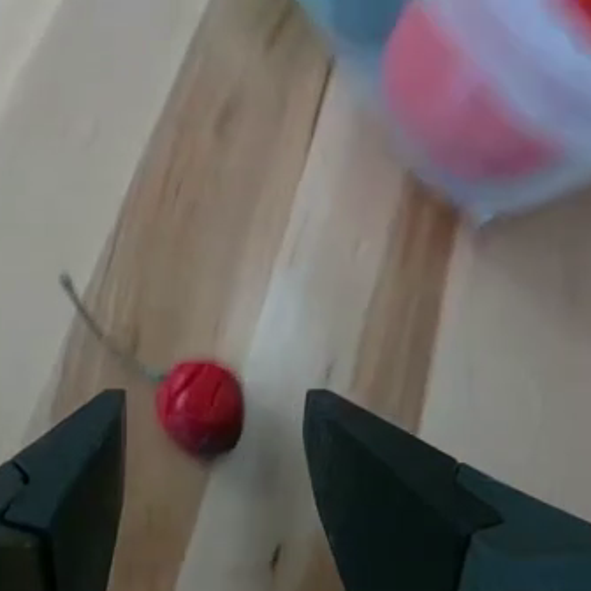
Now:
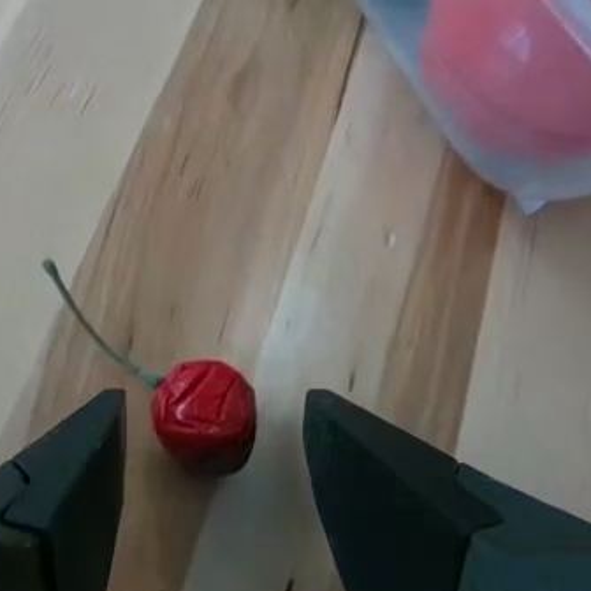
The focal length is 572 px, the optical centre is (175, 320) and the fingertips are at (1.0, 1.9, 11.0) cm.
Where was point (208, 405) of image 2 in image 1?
[203, 397]
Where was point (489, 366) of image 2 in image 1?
[447, 357]
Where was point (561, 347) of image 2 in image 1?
[509, 339]
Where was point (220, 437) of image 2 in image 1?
[214, 422]
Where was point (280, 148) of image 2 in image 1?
[261, 173]
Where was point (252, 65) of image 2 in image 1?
[235, 101]
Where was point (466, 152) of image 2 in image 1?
[424, 173]
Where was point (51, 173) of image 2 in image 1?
[61, 200]
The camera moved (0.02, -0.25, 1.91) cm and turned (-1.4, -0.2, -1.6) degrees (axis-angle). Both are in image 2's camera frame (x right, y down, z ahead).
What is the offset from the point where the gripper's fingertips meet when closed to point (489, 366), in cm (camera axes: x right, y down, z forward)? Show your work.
Same point in image 1: (447, 357)
Lens distortion: small
Without the rotation = (447, 357) rotated by (1.4, 0.2, 1.6) degrees = (448, 351)
Parallax in x = 448 - 489 = -41 px
Pixels from centre = 448 - 175 = 273 px
Depth = (focal length * move right - pixels from centre * move ahead) / parallax = (572 * 0.02 - 273 * 1.91) / (-41) = (11.44 - 521.43) / (-41) = -509.99 / (-41) = 12.4 cm
Right of the camera = (x - centre x) * depth / focal length = (489 - 175) * 12.4 / 572 = 6.8 cm
Down from the camera = (y - centre y) * depth / focal length = (366 - 320) * 12.4 / 572 = 1.0 cm
Offset = (right, down, depth) - fingertips = (6.8, 1.0, 12.4) - (1.0, 1.9, 11.0) = (5.8, -0.9, 1.4) cm
Between the fingers? no
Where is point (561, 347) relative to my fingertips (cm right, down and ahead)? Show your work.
Same point in image 1: (509, 339)
Lens distortion: small
Without the rotation = (509, 339) rotated by (1.4, 0.2, 1.6) degrees = (511, 334)
Parallax in x = 511 - 561 = -50 px
Pixels from centre = 511 - 175 = 336 px
Depth = (focal length * move right - pixels from centre * move ahead) / parallax = (572 * 0.02 - 336 * 1.91) / (-50) = (11.44 - 641.76) / (-50) = -630.32 / (-50) = 12.6 cm
Right of the camera = (x - centre x) * depth / focal length = (561 - 175) * 12.6 / 572 = 8.5 cm
Down from the camera = (y - centre y) * depth / focal length = (347 - 320) * 12.6 / 572 = 0.6 cm
Offset = (right, down, depth) - fingertips = (8.5, 0.6, 12.6) - (1.0, 1.9, 11.0) = (7.5, -1.3, 1.6) cm
Between the fingers? no
